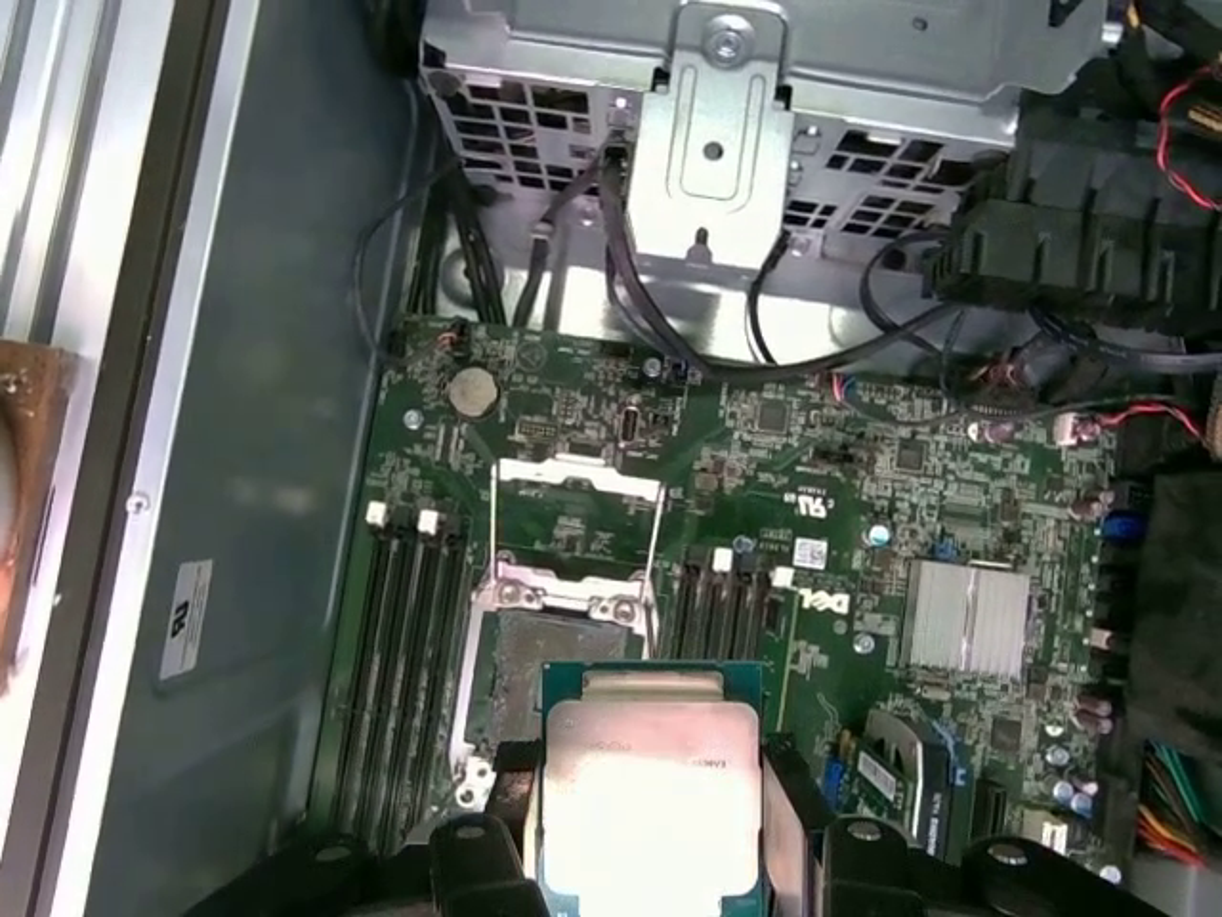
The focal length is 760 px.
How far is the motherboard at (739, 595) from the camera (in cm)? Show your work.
Actual span: about 30.3 cm
Edges: (344, 582), (1090, 607)
Span in the image = sqrt((1090 - 344)^2 + (607 - 582)^2) = 746 px
Depth = focal length * actual span / span in the image = 760 * 30.3 / 746 = 30.9 cm
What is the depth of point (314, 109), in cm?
21.7
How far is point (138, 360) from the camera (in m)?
0.162
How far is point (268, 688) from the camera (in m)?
0.256
